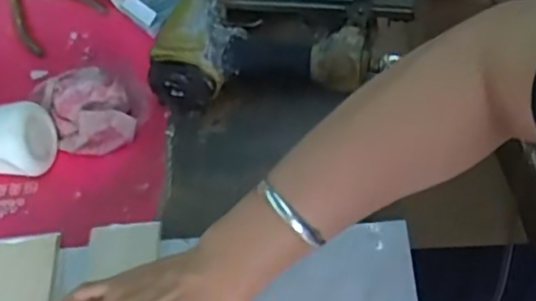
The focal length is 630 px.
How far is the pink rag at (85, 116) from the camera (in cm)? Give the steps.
Edges: (68, 71), (109, 153)
Physical size ~ 8.7 cm
Size in the image = sqrt((109 - 68)**2 + (153 - 71)**2) = 92 px
Distance = focal length * physical size / size in the image = 630 * 8.7 / 92 = 59.6 cm
